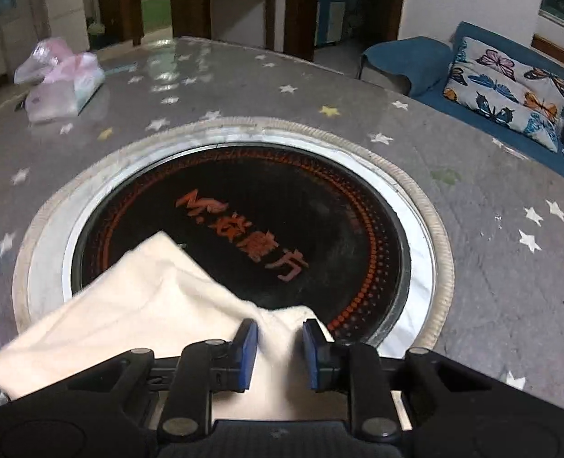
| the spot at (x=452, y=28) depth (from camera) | 150.2 centimeters |
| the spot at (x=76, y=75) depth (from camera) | 35.6 centimeters |
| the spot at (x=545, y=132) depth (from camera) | 113.1 centimeters |
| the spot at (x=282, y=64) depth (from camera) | 50.3 centimeters |
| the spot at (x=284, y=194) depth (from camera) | 26.4 centimeters |
